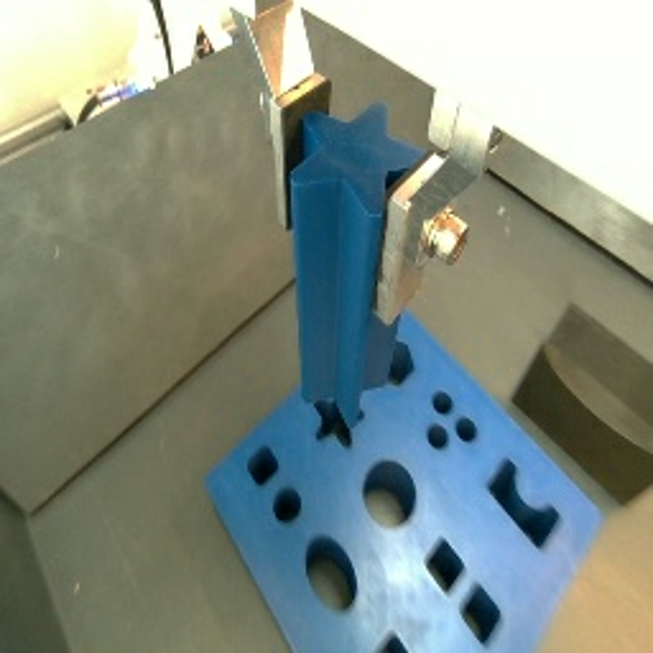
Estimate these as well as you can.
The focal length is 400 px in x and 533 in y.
[request] camera to the spot at (529, 269) distance pls
Measure in inches.
[reply] 20.3 inches.
[request] What depth would a depth sensor at the camera report for the spot at (210, 417) in inches?
[reply] 16.5 inches.
[request] Estimate the camera's range to the spot at (177, 269). Measure in inches.
[reply] 16.8 inches.
[request] Using depth, how far is the spot at (256, 536) from the spot at (406, 264) in inches?
[reply] 9.8 inches.
[request] I want to know how far the spot at (85, 401) is from the spot at (177, 269). Measure in inches.
[reply] 5.2 inches.
